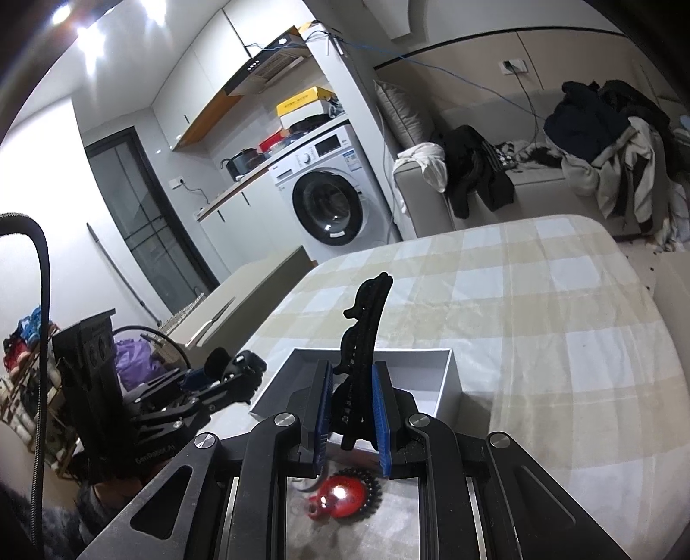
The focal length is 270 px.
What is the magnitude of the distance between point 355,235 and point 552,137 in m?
1.183

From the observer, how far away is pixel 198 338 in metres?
0.536

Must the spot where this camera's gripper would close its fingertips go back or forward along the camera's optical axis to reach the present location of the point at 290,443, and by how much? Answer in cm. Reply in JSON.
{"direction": "back", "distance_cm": 6.0}

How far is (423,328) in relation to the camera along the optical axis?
336 mm

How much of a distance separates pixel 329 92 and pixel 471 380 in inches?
67.22

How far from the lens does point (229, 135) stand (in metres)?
2.012

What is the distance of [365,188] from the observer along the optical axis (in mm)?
1336

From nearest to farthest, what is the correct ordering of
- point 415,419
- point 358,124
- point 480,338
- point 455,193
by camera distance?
1. point 415,419
2. point 480,338
3. point 455,193
4. point 358,124

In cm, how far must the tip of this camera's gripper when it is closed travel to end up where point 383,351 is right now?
11.5

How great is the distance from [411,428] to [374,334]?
6.3 centimetres

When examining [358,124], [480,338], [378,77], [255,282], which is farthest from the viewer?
[378,77]

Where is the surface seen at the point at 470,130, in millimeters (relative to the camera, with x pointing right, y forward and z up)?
(588, 1041, 846)

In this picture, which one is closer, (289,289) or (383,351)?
(383,351)

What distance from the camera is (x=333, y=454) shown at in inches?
7.99

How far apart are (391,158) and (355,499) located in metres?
1.376

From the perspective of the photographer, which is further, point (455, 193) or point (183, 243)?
point (183, 243)

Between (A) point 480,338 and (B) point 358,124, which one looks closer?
(A) point 480,338

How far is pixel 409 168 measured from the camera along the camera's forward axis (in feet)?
3.305

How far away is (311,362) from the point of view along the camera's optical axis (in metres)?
0.309

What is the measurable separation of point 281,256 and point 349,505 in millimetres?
697

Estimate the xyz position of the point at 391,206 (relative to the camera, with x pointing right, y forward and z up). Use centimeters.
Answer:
(21.3, 139.7, 51.3)

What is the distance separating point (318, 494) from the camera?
18.8 centimetres

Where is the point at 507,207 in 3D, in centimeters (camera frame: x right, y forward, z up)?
(62.7, 90.2, 37.1)

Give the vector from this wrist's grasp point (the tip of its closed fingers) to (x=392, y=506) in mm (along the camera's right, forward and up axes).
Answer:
(31, 38, -133)

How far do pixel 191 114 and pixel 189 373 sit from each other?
2449mm

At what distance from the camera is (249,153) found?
67.47 inches

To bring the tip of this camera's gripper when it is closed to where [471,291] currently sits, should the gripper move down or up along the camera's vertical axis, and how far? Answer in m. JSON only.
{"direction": "up", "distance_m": 0.048}
